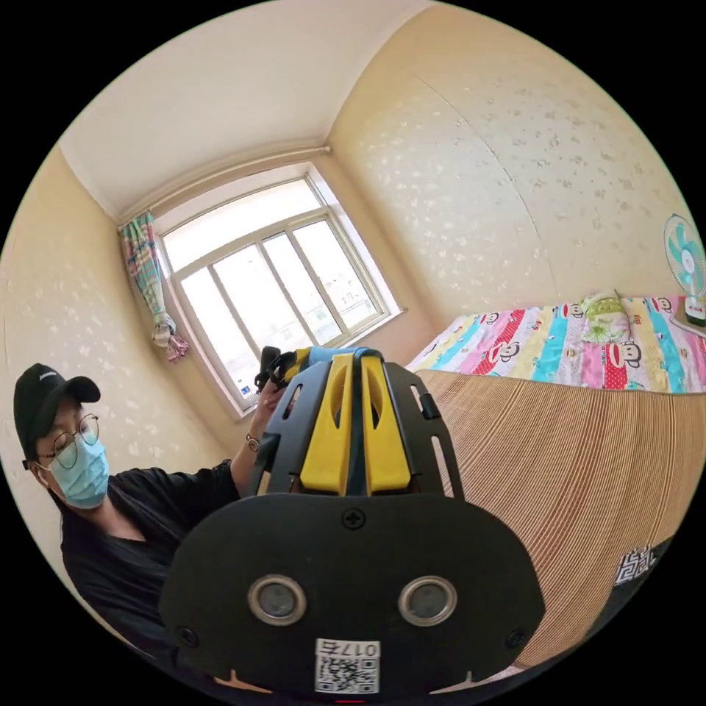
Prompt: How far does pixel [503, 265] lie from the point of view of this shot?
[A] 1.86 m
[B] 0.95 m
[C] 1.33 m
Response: [C]

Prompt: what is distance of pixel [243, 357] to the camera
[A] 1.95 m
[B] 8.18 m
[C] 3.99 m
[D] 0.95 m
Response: [A]

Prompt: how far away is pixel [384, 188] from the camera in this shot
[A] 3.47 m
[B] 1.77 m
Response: [B]

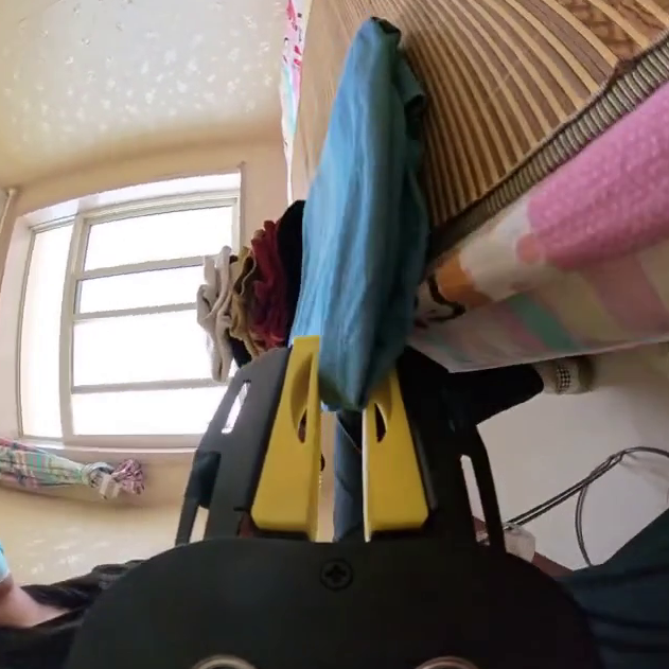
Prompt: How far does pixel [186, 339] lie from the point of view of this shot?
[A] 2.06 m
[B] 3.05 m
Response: [A]

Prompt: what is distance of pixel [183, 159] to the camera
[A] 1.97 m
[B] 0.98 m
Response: [A]

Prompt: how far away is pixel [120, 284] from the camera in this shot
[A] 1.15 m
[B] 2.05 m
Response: [B]

